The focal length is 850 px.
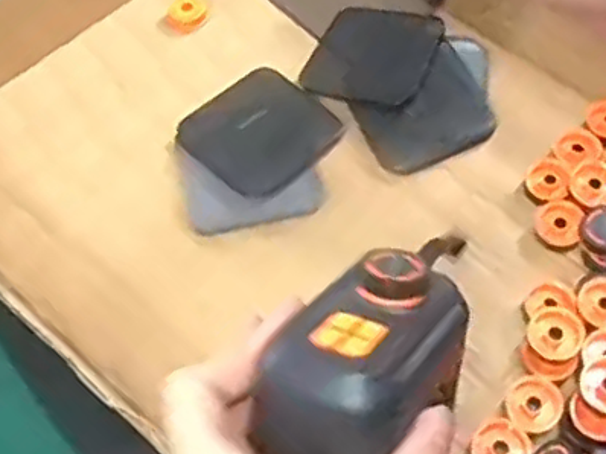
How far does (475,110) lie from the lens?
0.478 metres

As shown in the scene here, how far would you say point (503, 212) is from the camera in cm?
45.6

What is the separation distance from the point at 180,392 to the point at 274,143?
8.73 inches

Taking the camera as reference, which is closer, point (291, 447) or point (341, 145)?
point (291, 447)

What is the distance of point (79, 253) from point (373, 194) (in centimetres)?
15.9

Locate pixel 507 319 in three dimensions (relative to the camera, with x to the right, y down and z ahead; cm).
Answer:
(10.2, 4.6, 41.9)

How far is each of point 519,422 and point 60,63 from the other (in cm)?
34.1

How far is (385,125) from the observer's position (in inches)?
19.07

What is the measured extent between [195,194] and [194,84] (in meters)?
0.074

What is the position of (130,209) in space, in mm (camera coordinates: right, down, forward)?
(-93, -10, 470)

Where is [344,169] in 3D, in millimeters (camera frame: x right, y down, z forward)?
(24, -32, 476)

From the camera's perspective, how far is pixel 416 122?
1.586 feet

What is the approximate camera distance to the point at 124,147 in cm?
49.1

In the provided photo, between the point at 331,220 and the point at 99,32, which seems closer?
the point at 331,220

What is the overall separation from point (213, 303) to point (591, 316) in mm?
187

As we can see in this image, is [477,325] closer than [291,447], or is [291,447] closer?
[291,447]

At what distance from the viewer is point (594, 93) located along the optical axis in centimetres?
48.3

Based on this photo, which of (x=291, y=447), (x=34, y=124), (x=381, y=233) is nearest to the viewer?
(x=291, y=447)

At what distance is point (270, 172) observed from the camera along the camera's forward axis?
0.475 m

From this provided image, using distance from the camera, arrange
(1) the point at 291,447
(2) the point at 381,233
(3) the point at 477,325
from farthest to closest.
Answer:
(2) the point at 381,233, (3) the point at 477,325, (1) the point at 291,447

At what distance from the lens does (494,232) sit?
17.73 inches

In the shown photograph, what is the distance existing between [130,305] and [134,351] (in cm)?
2.6

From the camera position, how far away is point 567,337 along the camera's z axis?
1.306 feet
